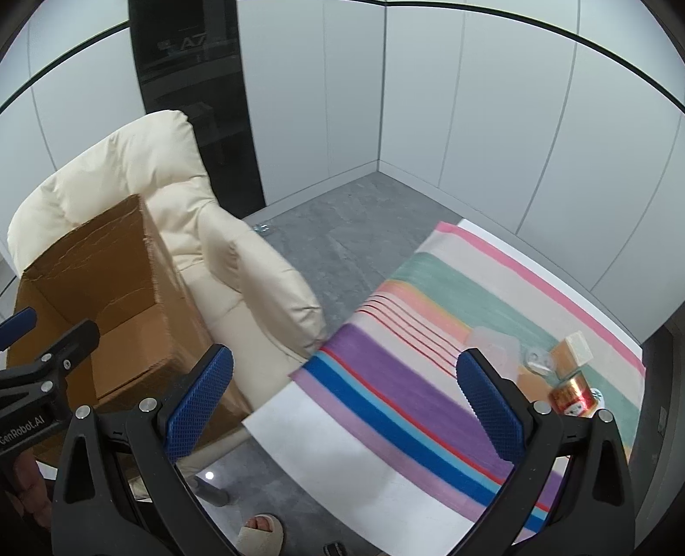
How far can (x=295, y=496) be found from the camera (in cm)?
53.0

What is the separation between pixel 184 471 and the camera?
266 millimetres

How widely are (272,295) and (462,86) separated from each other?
3.732 feet

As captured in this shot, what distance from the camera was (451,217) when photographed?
1.250 meters

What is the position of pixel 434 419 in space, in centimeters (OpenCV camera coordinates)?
(10.8, 16.9, 27.4)

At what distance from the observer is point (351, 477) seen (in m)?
0.236

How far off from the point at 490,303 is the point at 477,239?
5.98 inches

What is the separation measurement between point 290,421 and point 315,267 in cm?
80.0

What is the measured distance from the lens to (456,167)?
1.120 metres

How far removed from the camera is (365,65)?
0.985m

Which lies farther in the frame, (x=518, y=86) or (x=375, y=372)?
(x=518, y=86)

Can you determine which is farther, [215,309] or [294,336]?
[215,309]

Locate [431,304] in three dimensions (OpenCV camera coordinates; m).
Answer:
(0.132, 0.040, 0.381)

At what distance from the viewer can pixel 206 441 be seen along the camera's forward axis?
0.910 feet

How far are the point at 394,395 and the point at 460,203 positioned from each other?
46.33 inches

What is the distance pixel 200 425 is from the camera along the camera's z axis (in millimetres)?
73

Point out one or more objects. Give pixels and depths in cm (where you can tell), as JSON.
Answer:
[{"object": "tan box", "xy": [569, 352]}, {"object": "striped cloth", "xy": [412, 389], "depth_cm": 30.2}, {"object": "copper-coloured spool", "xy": [573, 395]}]

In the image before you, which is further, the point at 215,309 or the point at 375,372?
the point at 215,309
